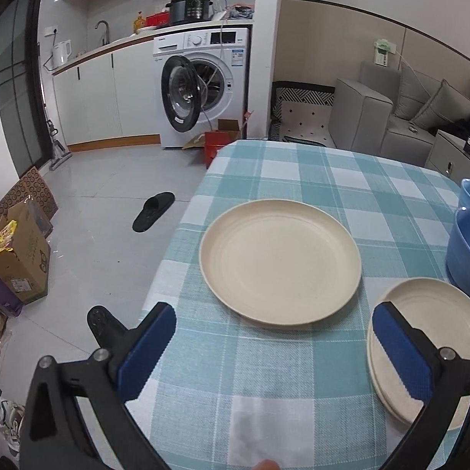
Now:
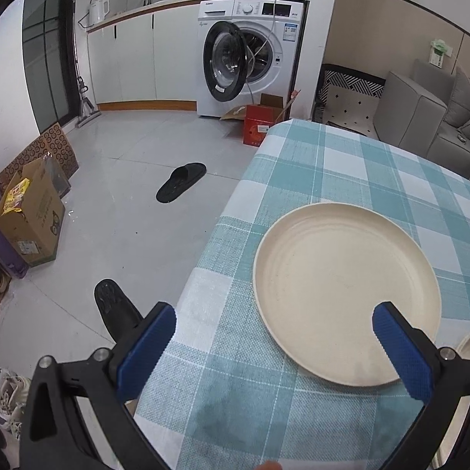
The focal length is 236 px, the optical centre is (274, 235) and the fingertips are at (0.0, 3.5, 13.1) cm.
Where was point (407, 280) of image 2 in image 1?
[330, 249]
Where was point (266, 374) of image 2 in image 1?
[214, 326]
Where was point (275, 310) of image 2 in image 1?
[220, 281]
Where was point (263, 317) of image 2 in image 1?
[210, 287]
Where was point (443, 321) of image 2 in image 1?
[373, 280]
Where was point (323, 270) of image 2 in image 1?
[257, 249]
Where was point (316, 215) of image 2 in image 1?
[247, 211]
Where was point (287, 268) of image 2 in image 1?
[227, 252]
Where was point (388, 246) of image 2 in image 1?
[312, 227]
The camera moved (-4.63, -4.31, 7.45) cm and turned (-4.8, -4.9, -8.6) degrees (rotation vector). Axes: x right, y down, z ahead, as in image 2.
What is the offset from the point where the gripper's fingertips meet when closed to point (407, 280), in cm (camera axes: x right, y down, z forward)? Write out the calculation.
Same point in image 1: (330, 249)
Lens distortion: too large to triangulate
Estimated depth ≈ 22.6 cm
Right of the camera ≈ 14.6 cm
Down from the camera ≈ 5.0 cm
Offset = (right, down, depth) - fingertips = (14.6, 5.0, 22.6) - (0.0, 3.5, 13.1) = (14.6, 1.5, 9.5) cm
Would the fingertips close on that exact spot? no
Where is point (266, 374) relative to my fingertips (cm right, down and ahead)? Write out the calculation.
Same point in image 1: (214, 326)
Lens distortion: too large to triangulate
Estimated depth ≈ 16.3 cm
Right of the camera ≈ -0.7 cm
Down from the camera ≈ 10.9 cm
Offset = (right, down, depth) - fingertips = (-0.7, 10.9, 16.3) - (0.0, 3.5, 13.1) = (-0.7, 7.4, 3.2) cm
Would the fingertips close on that exact spot? no
